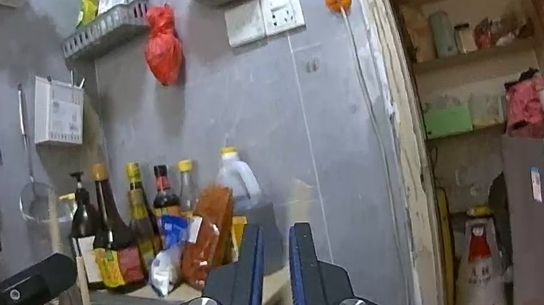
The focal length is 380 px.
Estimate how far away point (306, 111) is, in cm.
73.2
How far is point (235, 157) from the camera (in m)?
0.731
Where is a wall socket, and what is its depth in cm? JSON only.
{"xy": [281, 9], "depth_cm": 73.8}
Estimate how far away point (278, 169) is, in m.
0.759
